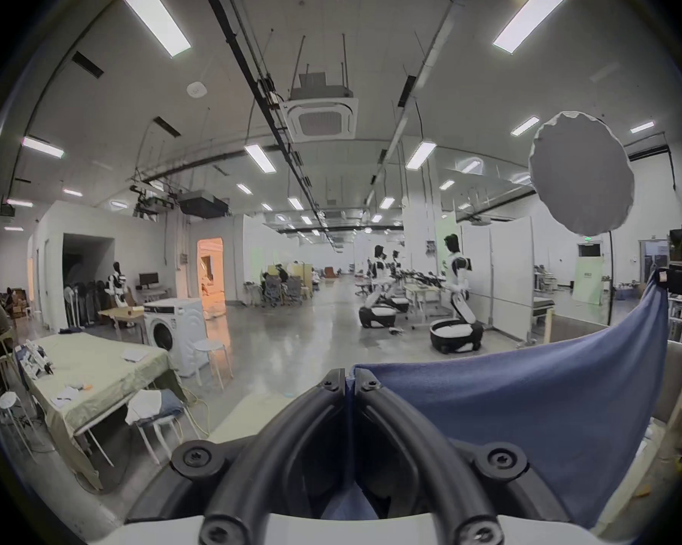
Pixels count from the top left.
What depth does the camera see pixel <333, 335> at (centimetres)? ~381.4 cm.
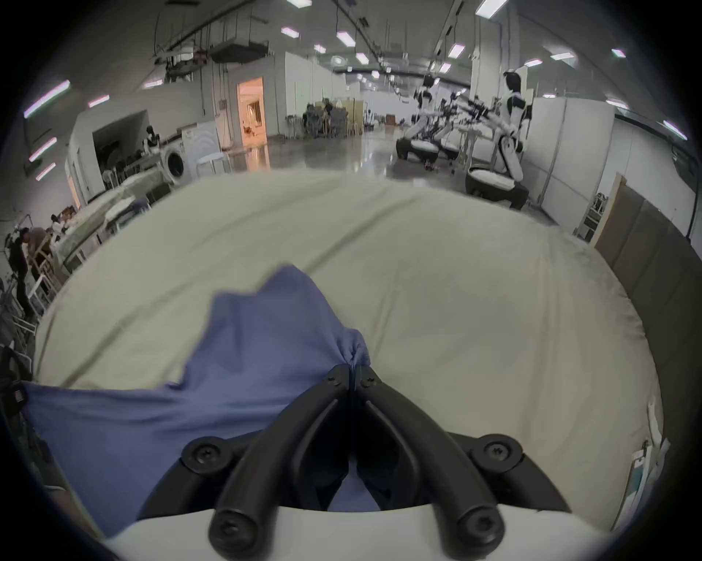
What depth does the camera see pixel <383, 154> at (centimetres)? ~358.7 cm.
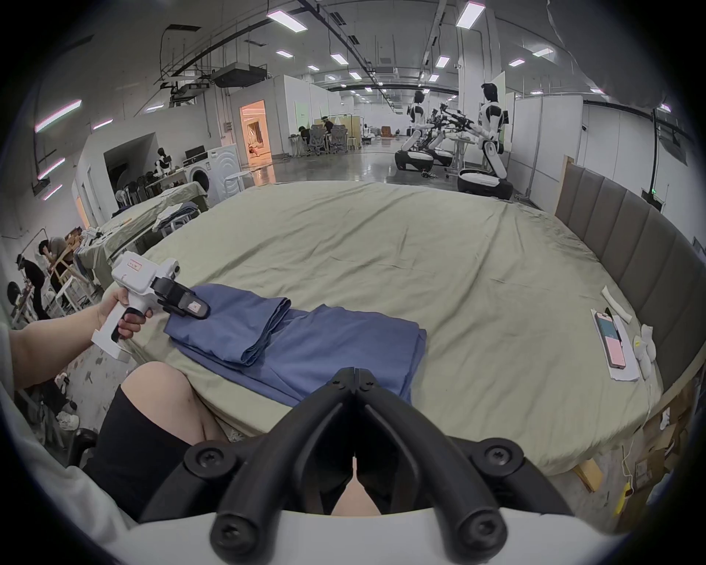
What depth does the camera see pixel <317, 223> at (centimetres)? ~64.5 cm.
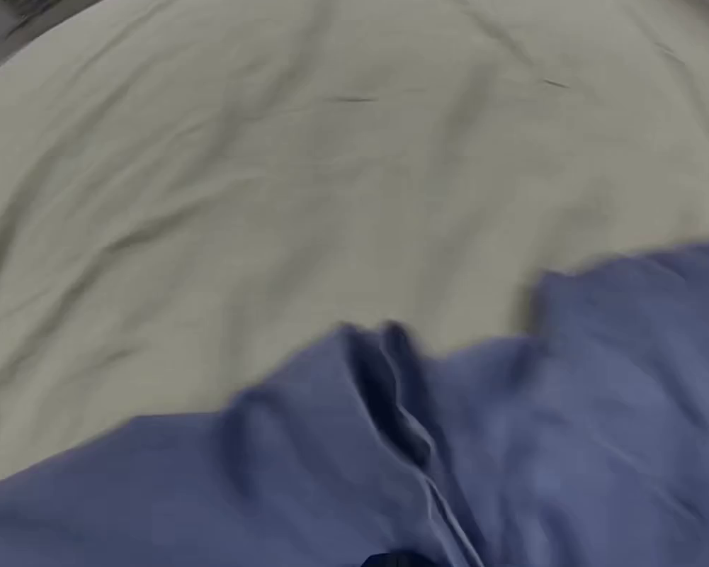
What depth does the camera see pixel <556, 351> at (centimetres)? ~14.3 cm.
